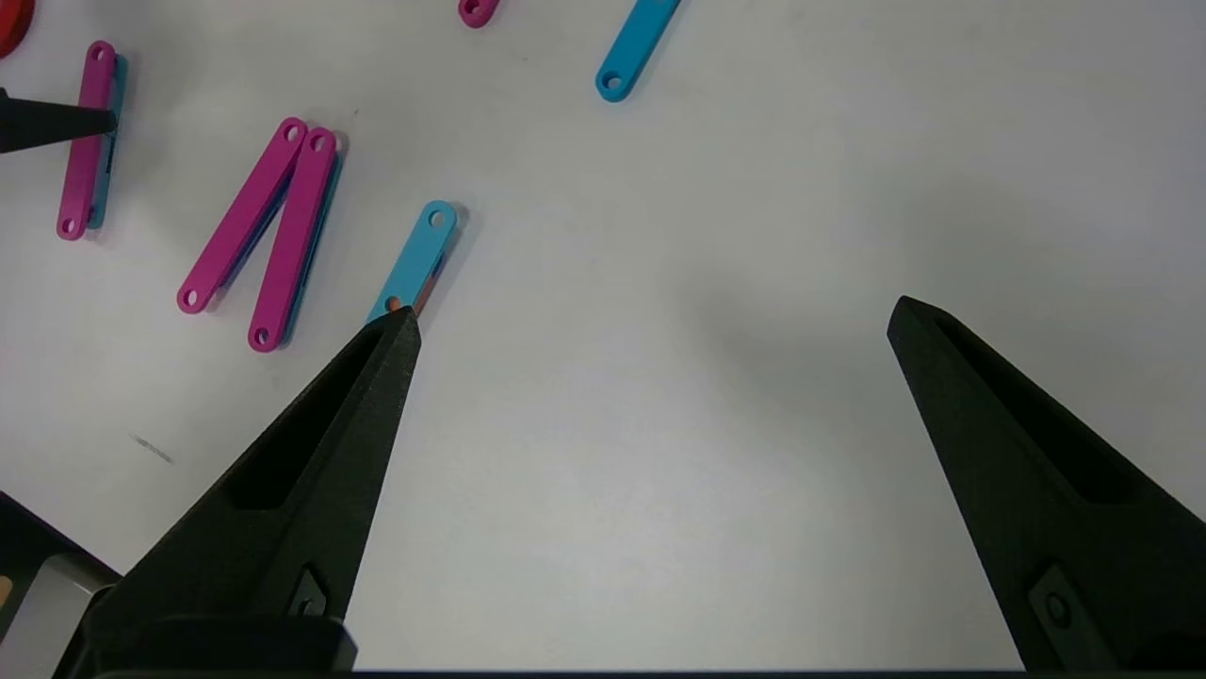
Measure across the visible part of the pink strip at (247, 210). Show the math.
Real span: about 12.9 cm
Opposite edges: (185, 312), (303, 121)
Apparent span = sqrt((303 - 185)^2 + (312 - 121)^2) = 225 px
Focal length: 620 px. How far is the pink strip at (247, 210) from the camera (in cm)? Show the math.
Depth = focal length * real span / apparent span = 620 * 12.9 / 225 = 35.5 cm
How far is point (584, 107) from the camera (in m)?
0.317
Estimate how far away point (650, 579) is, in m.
0.281
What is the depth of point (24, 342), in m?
0.396
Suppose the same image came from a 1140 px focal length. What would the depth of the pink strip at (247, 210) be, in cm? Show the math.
Depth = focal length * real span / apparent span = 1140 * 12.9 / 225 = 65.4 cm
